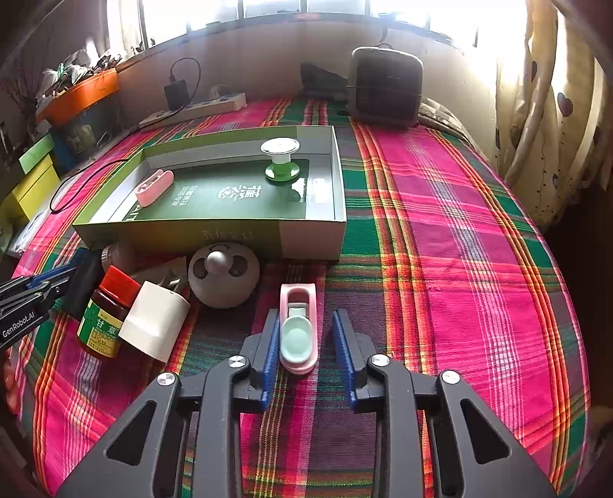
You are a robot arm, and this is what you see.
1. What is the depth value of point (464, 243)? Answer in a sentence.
The distance between the lens and point (464, 243) is 6.4 inches.
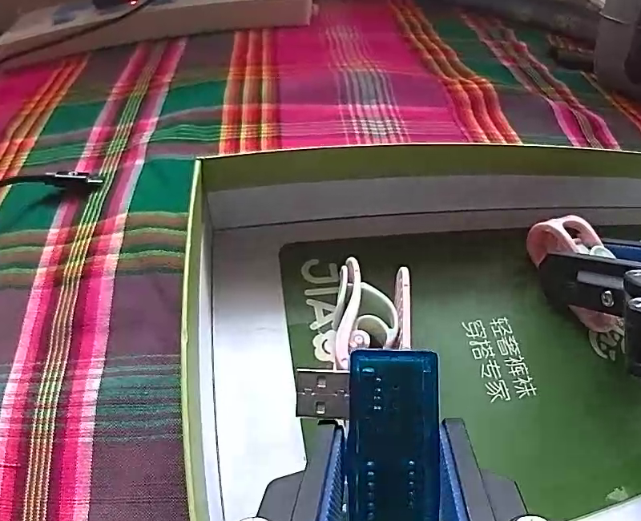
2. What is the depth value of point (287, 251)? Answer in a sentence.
The distance between the lens and point (287, 251) is 7.3 inches.
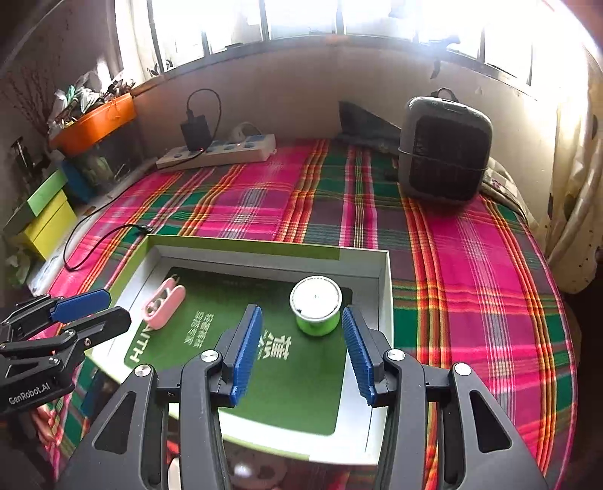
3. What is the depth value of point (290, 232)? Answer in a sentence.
The distance between the lens and point (290, 232) is 9.8 inches.
